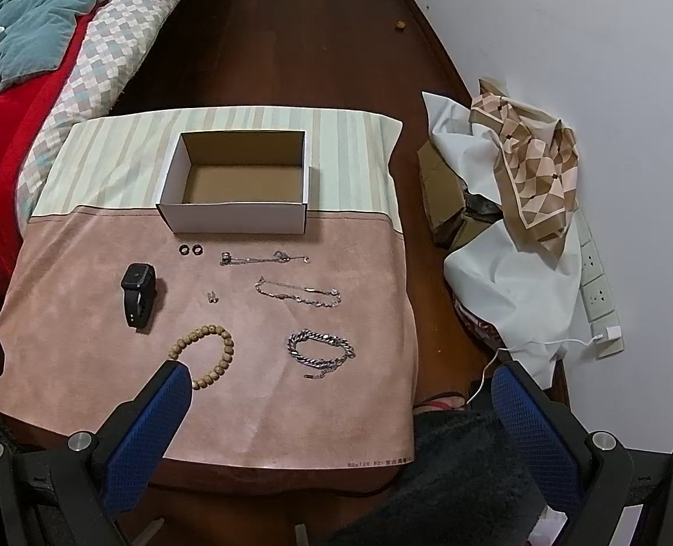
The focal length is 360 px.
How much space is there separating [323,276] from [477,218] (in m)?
0.544

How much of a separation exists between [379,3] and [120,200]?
194.0cm

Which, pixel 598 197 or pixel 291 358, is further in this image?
pixel 598 197

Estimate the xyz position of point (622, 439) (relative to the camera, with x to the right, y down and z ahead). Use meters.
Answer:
(0.640, 0.386, 0.549)

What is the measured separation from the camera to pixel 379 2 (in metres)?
1.626

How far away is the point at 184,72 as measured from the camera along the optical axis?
1.210 metres

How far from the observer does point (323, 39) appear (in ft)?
4.516

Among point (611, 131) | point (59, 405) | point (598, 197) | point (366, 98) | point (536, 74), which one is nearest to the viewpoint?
point (59, 405)

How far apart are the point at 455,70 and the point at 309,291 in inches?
51.92

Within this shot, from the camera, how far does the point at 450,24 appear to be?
122.7 centimetres

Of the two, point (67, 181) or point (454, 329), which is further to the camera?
point (454, 329)

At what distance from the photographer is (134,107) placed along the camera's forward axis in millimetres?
1110

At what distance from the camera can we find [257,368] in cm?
38.8

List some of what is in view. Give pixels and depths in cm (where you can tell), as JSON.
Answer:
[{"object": "black watch", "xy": [139, 294], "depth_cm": 36.3}, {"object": "cloth-covered table", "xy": [71, 331], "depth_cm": 37.0}, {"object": "power strip", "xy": [598, 273], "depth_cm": 66.5}, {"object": "dark fuzzy seat", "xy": [461, 494]}, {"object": "wooden bead bracelet", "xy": [211, 346]}, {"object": "thick silver chain bracelet", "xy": [320, 355]}]

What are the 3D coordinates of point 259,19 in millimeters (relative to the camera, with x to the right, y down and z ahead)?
(-388, -1255, 1425)

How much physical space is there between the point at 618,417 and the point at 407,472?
0.605m

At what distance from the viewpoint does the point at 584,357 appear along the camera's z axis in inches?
27.91

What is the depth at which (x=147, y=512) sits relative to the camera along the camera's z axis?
622mm
